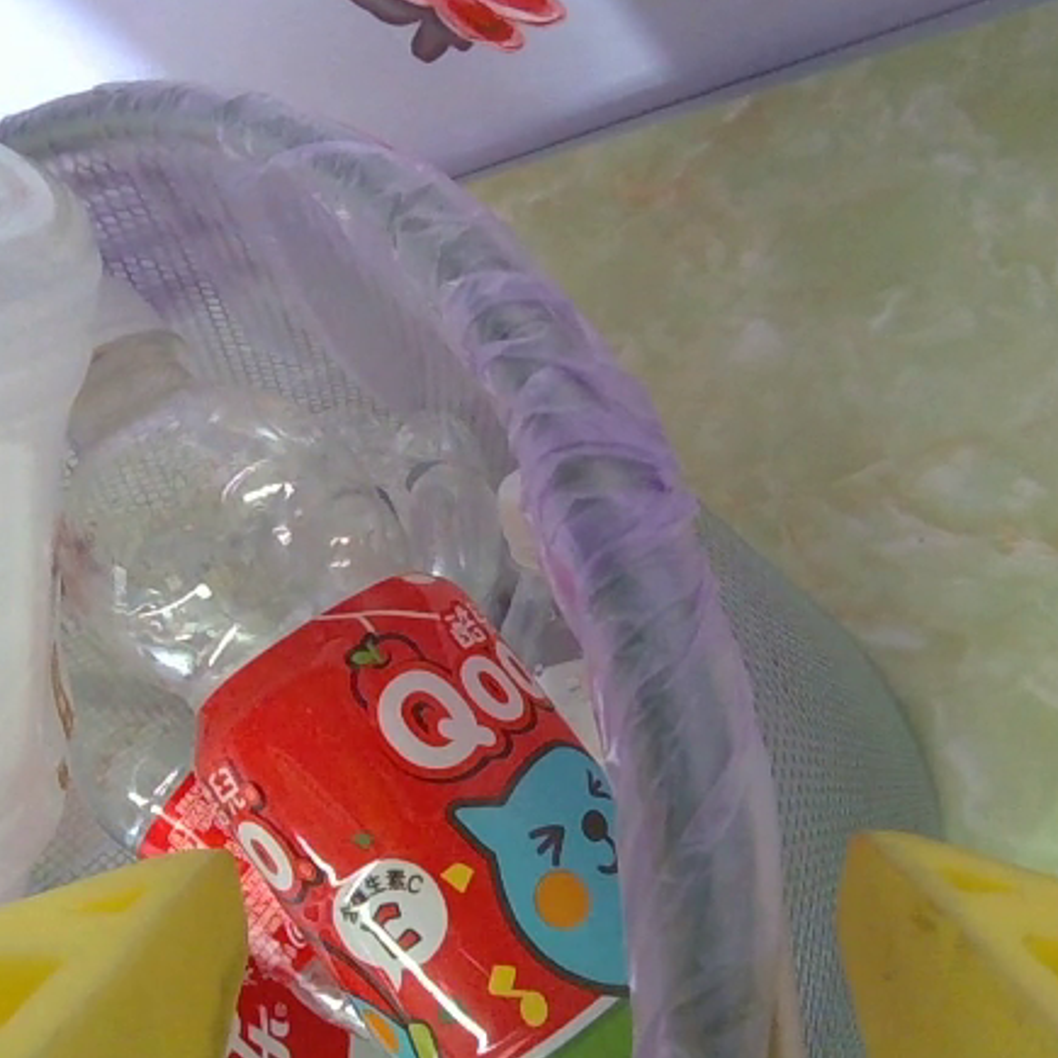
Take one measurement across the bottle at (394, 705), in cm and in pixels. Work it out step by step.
True span ~ 5.6 cm
Endpoints: (225, 827), (494, 635)
Span in the image = sqrt((494 - 225)**2 + (827 - 635)**2) = 330 px
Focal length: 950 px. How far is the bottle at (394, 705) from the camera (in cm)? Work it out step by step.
Depth = focal length * true span / span in the image = 950 * 5.6 / 330 = 16.1 cm
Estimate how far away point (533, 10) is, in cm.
40.0
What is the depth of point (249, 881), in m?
0.170
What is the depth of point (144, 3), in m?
0.403
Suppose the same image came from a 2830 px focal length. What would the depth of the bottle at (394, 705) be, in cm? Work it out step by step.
Depth = focal length * true span / span in the image = 2830 * 5.6 / 330 = 48.0 cm
